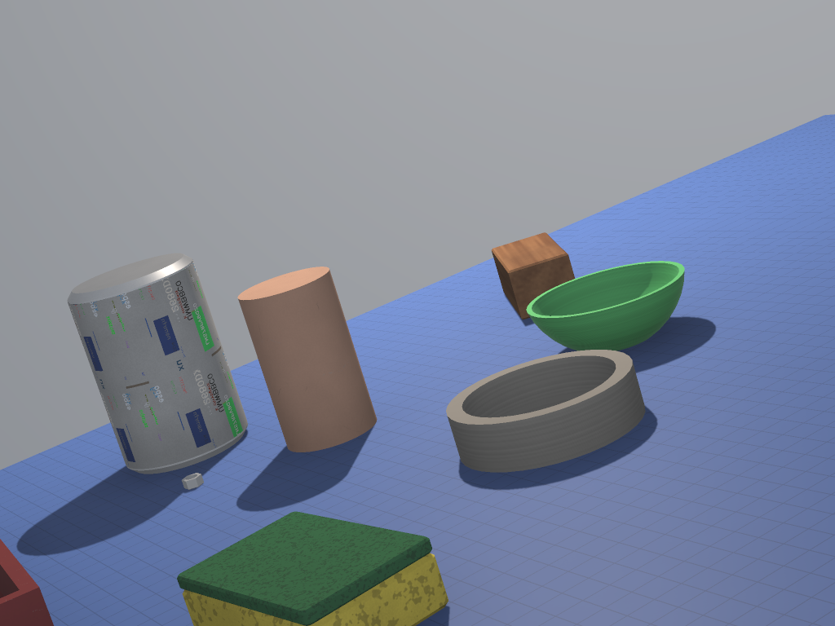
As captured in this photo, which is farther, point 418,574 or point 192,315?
point 192,315

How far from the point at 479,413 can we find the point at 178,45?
106.79 inches

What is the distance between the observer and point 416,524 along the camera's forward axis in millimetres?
679

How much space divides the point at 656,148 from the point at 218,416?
7.824ft

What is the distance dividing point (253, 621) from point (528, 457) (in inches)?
6.84

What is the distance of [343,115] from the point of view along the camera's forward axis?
3299 millimetres

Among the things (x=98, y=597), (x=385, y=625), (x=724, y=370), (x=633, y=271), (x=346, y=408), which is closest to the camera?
(x=385, y=625)

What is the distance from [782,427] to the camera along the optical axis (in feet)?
2.173

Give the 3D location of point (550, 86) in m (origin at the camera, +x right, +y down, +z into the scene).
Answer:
(0.271, -0.462, 3.168)

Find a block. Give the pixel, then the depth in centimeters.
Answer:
(531,269), 96.0 centimeters

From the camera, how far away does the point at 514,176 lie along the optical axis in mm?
3243

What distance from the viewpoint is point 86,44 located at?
340.1cm

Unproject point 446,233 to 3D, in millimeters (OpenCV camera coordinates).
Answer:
(62, -170, 3319)

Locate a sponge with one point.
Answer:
(316, 577)

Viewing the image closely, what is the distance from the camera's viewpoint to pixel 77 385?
12.026ft

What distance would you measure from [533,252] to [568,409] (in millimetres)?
305

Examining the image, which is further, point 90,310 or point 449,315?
point 449,315

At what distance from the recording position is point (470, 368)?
2.936 ft

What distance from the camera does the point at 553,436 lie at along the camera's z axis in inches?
27.49
